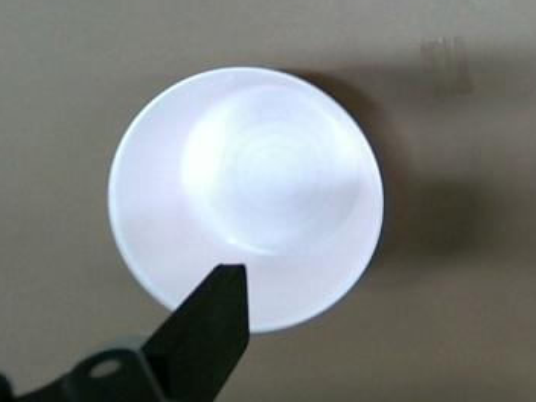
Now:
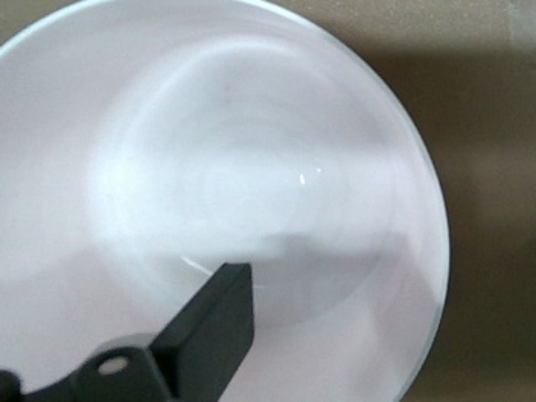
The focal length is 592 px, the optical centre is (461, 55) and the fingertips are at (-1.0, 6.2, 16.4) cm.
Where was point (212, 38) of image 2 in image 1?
[249, 87]
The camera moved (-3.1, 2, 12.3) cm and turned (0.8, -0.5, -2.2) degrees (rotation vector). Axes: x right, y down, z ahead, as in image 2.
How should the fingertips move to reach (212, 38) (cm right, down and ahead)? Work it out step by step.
In image 1: (249, 87)
Lens distortion: small
Without the rotation = (249, 87) rotated by (-0.8, 0.5, 2.2) degrees = (253, 87)
Disparity in y = 87 - 38 = 49 px
Pixels from centre = 87 - 55 = 32 px
Depth = (focal length × move down - pixels from centre × move ahead) / disparity = (592 × 2 - 32 × 12.3) / 49 = (1184 - 393.6) / 49 = 790.4 / 49 = 16.1 cm
Right of the camera = (x - centre x) × depth / focal length = (212 - 461) × 16.1 / 592 = -6.8 cm
Down from the camera = (y - centre y) × depth / focal length = (38 - 55) × 16.1 / 592 = -0.5 cm
Offset = (right, down, depth) - fingertips = (-6.8, -0.5, 16.1) - (-1.0, 6.2, 16.4) = (-5.8, -6.7, -0.3) cm
Between the fingers? no
